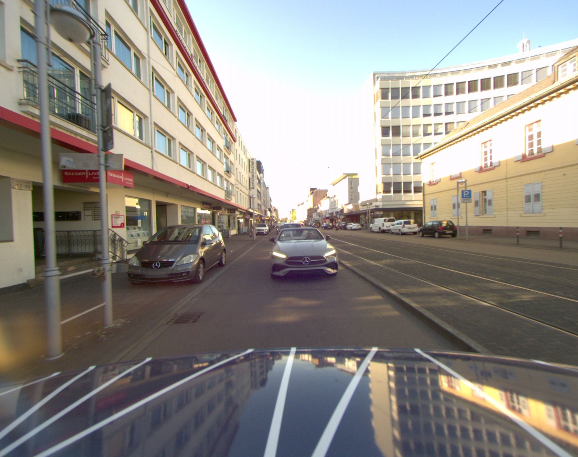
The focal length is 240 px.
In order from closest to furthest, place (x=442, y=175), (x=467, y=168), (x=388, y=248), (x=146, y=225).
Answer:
(x=146, y=225) → (x=388, y=248) → (x=467, y=168) → (x=442, y=175)

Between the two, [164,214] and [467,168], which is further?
[467,168]

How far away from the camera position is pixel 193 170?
17.6 meters

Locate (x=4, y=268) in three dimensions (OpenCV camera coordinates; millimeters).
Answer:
(-6453, 905, 5595)

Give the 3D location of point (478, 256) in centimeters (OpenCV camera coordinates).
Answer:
(754, 113, 943)

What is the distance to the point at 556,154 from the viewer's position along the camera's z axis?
46.8ft

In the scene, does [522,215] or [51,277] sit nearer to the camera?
[51,277]

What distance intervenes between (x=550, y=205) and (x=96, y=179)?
72.8 ft

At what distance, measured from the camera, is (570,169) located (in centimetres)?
1357

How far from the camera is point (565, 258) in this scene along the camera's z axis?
9032 millimetres

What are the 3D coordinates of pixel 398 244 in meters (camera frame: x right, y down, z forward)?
(6.79, 1.02, 14.77)

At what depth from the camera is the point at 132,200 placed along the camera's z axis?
10.4m

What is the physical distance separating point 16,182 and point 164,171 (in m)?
7.42

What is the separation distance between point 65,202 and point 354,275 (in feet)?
33.5

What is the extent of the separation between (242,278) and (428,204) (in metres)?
26.7

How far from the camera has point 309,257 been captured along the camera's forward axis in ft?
19.1

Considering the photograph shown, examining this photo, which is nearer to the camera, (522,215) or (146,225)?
(146,225)

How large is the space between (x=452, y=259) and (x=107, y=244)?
504 inches

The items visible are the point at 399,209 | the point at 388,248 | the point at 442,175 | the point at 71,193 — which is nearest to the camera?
the point at 71,193

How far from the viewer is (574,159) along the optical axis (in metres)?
13.4

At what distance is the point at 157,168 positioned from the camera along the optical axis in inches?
489

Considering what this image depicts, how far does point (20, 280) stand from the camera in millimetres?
5931

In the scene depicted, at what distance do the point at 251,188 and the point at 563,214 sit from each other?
41.9 m
